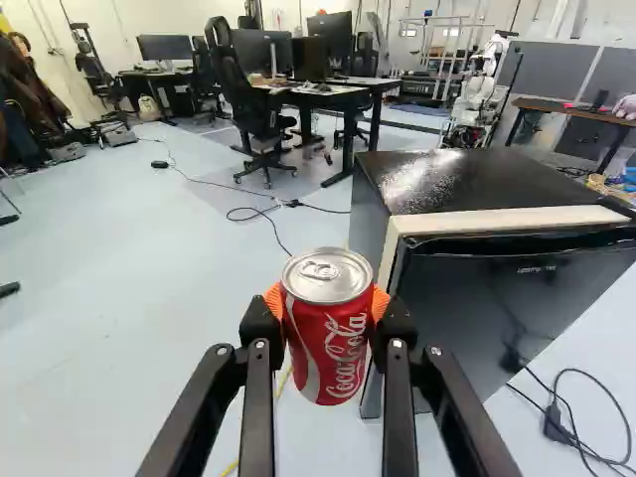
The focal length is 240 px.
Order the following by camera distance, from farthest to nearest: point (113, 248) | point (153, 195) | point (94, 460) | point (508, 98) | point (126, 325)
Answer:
point (508, 98) > point (153, 195) > point (113, 248) > point (126, 325) > point (94, 460)

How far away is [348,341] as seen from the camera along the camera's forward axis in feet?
0.437

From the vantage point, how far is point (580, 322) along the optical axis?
3.799 ft

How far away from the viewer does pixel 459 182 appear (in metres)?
0.524

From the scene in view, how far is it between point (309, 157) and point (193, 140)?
187.2 cm

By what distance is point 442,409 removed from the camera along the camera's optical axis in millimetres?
109

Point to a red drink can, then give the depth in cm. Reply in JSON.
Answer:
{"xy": [333, 343], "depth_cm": 13.2}

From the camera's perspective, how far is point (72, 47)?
357.5cm

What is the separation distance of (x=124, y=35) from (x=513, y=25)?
7.762 meters

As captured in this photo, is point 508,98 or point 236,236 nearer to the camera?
point 236,236

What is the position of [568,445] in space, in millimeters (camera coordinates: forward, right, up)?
(784, 845, -687)

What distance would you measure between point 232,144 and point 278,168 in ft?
4.264

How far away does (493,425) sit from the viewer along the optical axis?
8.9cm

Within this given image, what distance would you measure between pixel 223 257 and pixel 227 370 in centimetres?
148.8

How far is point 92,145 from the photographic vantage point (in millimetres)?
3375

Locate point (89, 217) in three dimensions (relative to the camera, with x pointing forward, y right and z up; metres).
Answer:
(1.858, -1.905, 0.260)

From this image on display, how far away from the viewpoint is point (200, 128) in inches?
156.85

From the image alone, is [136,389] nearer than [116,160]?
Yes
